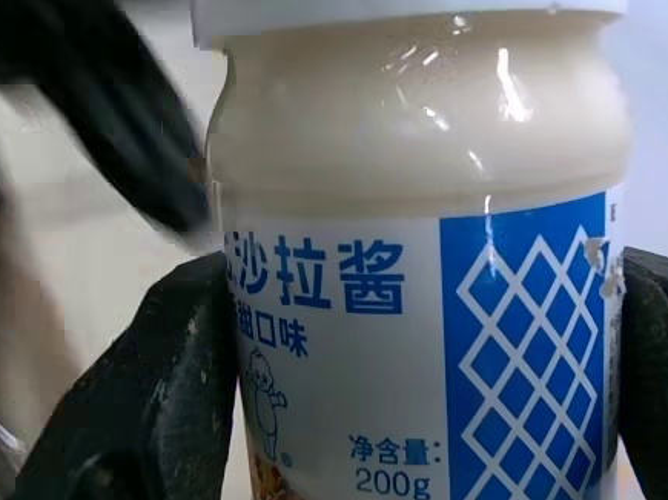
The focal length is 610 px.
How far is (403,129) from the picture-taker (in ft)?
0.196

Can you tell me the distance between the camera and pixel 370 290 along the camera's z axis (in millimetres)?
64

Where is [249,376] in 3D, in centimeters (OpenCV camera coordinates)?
(-1.1, 1.6, 8.0)

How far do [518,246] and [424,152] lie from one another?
0.014 meters

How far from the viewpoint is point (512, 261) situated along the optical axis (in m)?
0.063

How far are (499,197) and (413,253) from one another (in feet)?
0.034

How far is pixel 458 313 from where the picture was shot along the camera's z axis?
63mm

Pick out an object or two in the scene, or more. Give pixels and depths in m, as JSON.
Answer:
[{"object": "small white plastic bottle", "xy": [418, 223], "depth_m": 0.061}]

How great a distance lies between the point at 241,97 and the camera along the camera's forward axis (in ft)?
0.232

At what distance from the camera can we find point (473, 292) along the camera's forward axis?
2.47 inches

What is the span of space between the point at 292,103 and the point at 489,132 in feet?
0.069

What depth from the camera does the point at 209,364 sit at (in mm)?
80

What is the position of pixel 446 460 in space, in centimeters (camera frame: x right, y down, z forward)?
(1.2, 2.3, 6.8)

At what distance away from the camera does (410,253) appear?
6.2 centimetres

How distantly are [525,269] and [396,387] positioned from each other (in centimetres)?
1.9
